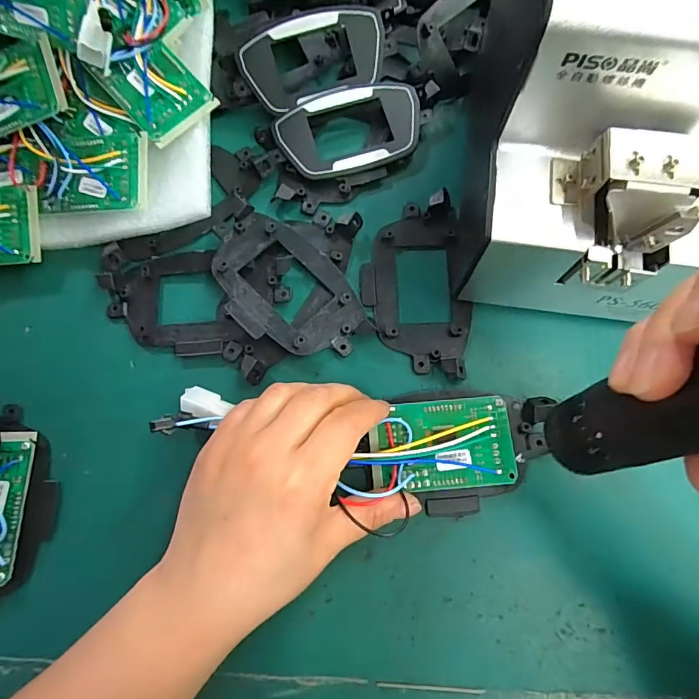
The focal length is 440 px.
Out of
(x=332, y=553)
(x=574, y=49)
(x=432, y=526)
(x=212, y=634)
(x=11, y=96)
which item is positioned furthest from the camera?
(x=11, y=96)

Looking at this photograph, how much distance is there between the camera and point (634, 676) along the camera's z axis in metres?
0.230

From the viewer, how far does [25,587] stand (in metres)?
0.245

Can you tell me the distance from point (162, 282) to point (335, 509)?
0.185 meters

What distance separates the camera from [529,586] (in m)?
0.243

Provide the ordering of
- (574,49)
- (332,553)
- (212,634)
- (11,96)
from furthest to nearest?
1. (11,96)
2. (332,553)
3. (212,634)
4. (574,49)

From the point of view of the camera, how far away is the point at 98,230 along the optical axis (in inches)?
11.25

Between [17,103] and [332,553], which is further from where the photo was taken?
[17,103]

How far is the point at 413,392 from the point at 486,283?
0.082 meters

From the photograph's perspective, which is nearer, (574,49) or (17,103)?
(574,49)

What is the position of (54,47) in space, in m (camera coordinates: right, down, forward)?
(-0.186, -0.190, 0.280)

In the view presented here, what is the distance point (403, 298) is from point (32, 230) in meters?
0.243

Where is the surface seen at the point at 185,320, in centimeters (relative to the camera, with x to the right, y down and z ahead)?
(-10.5, -1.9, 28.3)

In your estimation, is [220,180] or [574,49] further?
[220,180]

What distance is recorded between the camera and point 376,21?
312mm

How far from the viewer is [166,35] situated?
11.67 inches

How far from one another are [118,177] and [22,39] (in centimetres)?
10.6

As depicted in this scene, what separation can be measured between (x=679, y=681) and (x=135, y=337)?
358mm

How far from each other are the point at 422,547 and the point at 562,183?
20.5cm

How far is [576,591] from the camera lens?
0.241m

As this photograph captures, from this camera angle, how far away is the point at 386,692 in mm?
230

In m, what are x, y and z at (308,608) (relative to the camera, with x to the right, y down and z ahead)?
(-0.022, 0.139, 0.238)

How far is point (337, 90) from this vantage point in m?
0.316
